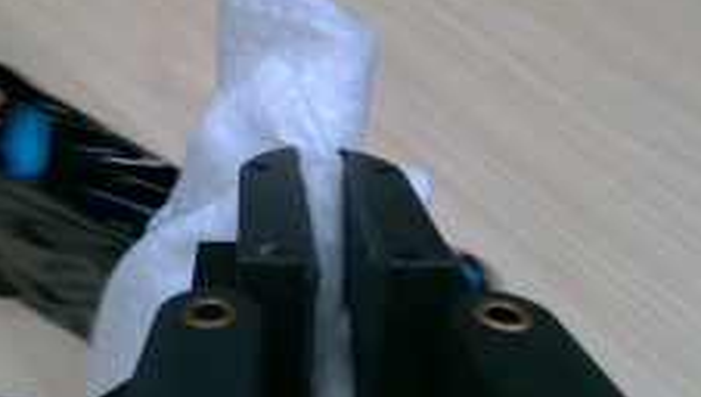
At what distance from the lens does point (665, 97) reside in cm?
29.3

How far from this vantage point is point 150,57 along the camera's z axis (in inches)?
9.63

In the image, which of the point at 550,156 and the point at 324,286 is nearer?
the point at 324,286

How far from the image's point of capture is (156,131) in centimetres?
22.2

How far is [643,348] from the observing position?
0.699 ft

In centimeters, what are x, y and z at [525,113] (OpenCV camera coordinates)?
(6.5, -3.3, 26.9)

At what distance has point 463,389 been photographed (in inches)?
2.59

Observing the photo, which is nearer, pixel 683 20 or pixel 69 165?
pixel 69 165

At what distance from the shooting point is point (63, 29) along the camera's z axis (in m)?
0.244

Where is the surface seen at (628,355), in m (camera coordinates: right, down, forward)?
(0.078, 0.044, 0.210)

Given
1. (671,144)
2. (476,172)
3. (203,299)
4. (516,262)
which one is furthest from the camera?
(671,144)

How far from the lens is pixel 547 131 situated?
26.4 cm

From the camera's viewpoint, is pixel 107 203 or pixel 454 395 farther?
pixel 107 203

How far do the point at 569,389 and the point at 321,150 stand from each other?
0.060m

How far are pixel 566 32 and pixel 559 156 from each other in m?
0.079

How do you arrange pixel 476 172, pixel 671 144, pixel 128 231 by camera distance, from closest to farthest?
pixel 128 231
pixel 476 172
pixel 671 144

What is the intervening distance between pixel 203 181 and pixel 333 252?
2.8 centimetres

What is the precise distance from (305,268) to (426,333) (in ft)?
0.049

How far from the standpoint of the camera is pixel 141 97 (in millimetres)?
231

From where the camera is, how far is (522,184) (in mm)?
244

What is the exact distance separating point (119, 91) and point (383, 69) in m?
0.102

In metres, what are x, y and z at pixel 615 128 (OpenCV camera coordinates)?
(0.100, -0.027, 0.274)

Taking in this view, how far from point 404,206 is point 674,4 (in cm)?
30.9
